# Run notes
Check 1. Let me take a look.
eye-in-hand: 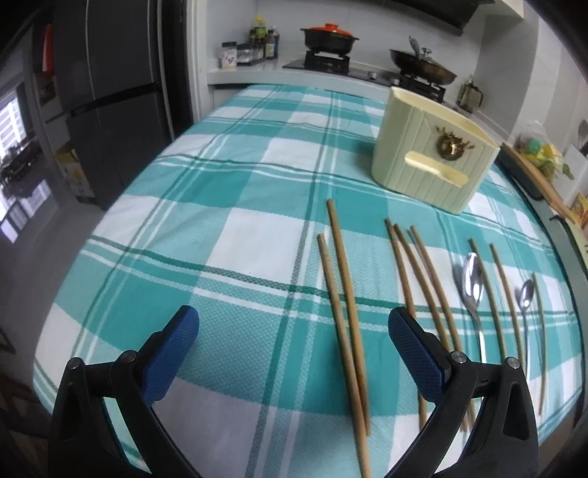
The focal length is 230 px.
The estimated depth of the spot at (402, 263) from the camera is 203 mm.
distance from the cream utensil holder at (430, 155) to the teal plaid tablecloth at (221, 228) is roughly 256 mm
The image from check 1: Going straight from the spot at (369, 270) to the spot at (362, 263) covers 9 mm.
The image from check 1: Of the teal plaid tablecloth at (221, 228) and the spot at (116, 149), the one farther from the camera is the spot at (116, 149).
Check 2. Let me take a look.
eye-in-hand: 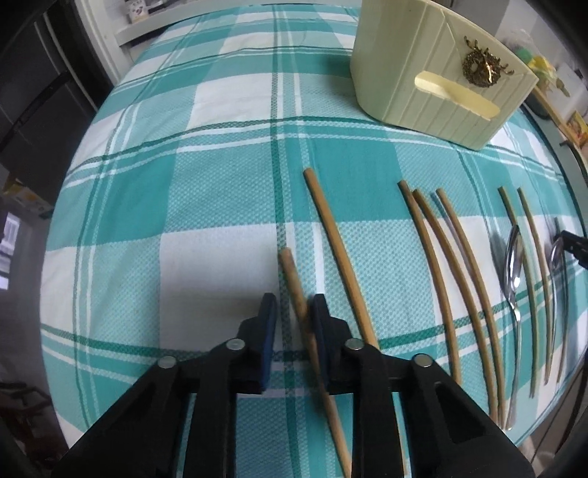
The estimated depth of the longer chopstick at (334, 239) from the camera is 132 mm.
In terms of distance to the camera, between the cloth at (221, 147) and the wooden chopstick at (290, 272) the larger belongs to the cloth.
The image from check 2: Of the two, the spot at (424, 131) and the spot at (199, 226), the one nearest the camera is the spot at (199, 226).
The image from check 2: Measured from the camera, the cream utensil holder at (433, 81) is 113 mm away.
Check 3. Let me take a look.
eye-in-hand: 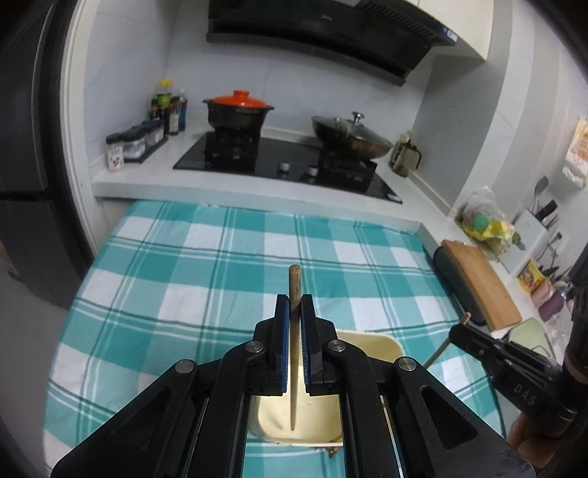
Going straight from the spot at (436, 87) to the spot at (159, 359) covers 1374 mm.
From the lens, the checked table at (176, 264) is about 391 mm away.
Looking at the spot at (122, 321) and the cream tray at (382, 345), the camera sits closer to the cream tray at (382, 345).
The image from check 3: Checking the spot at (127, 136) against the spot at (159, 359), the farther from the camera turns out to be the spot at (127, 136).
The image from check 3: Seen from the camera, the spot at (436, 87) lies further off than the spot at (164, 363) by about 487 mm.
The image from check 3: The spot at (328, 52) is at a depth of 672 mm.
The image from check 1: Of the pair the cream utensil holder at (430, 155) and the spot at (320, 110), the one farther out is the spot at (320, 110).
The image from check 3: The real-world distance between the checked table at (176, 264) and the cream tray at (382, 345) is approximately 371 mm.
